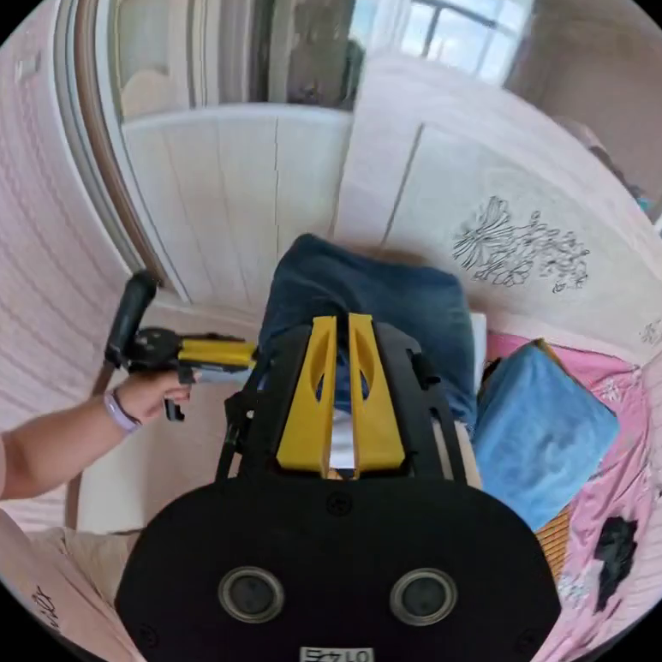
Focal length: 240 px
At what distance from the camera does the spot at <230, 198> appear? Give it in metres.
Around 0.658 m.
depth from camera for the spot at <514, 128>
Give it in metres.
Close to 0.241 m.
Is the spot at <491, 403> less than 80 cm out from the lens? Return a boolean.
True
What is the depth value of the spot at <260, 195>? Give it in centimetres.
63.4 cm.
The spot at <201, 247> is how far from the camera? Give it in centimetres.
That's 87.4 cm.
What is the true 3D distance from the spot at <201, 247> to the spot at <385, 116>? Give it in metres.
The distance is about 0.851 m.
